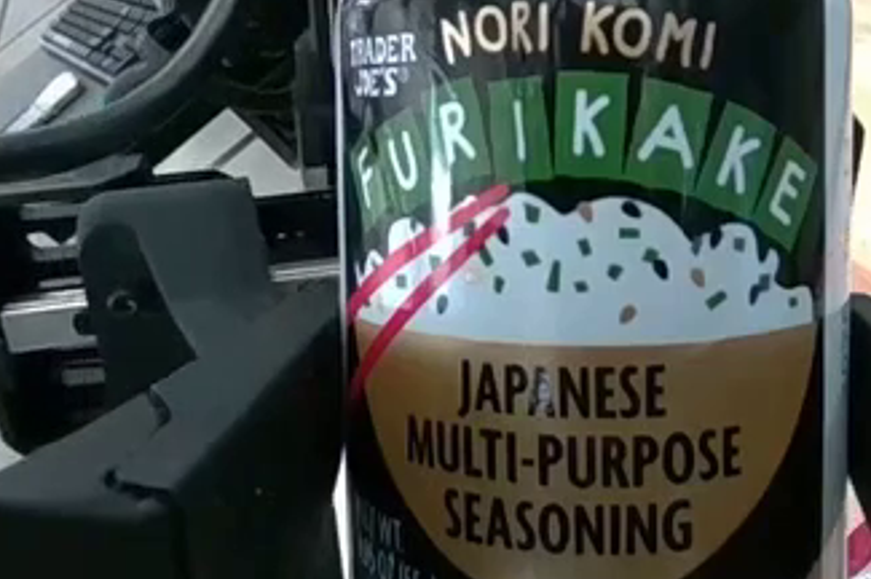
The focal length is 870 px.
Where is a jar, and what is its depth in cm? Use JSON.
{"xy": [580, 202], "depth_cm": 7.7}
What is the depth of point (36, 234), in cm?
16.7
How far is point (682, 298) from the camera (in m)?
0.077
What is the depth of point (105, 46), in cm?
117.4
